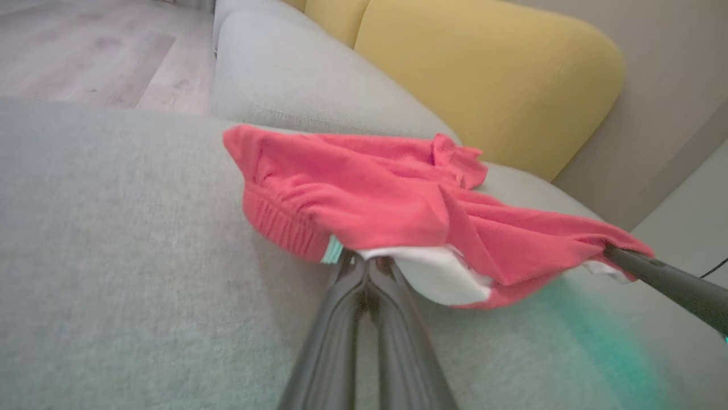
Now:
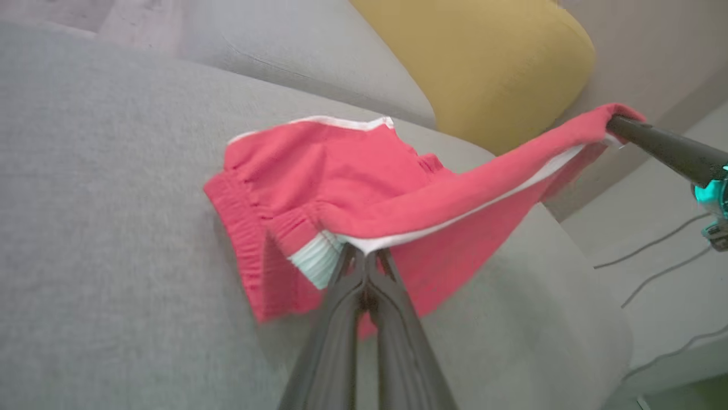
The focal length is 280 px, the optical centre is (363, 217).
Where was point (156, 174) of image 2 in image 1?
[168, 239]
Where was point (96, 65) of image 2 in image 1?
[110, 128]
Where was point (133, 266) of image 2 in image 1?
[130, 371]
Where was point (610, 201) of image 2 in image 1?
[673, 210]
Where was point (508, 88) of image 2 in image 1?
[538, 105]
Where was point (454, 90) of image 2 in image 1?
[478, 116]
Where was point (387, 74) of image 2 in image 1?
[407, 111]
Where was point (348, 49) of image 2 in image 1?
[366, 92]
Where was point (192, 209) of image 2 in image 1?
[211, 278]
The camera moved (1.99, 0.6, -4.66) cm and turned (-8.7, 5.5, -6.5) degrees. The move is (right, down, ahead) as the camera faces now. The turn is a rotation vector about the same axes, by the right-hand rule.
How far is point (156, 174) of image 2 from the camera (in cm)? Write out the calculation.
Same point in image 1: (168, 239)
Lens distortion: small
Corrected for the turn = (168, 239) rotated by (8.7, -5.5, 6.5) degrees = (125, 171)
Parallax in x = 125 − 156 = -31 px
Pixels from centre = 125 − 363 = -238 px
Depth = (focal length × move right − pixels from centre × move ahead) / parallax = (280 × 1.99 − (-238) × (-4.66)) / (-31) = (557.2 − 1109.08) / (-31) = -551.88 / (-31) = 17.8 cm
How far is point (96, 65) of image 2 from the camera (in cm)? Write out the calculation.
Same point in image 1: (110, 128)
Lens distortion: too large to triangulate
Depth ≈ 22.6 cm
